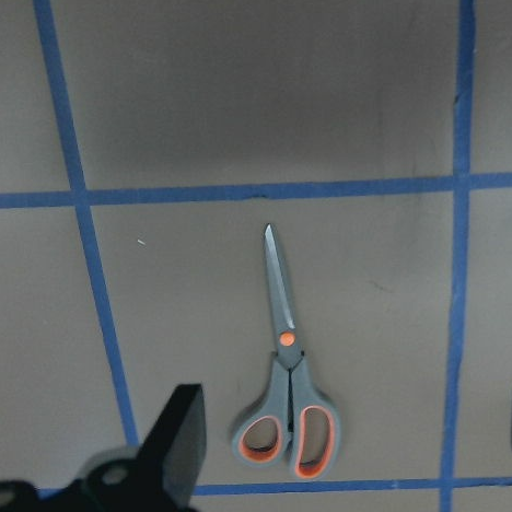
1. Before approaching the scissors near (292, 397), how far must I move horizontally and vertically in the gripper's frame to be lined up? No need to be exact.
left 3 centimeters; down 7 centimeters
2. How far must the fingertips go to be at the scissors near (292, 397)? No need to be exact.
20 centimeters
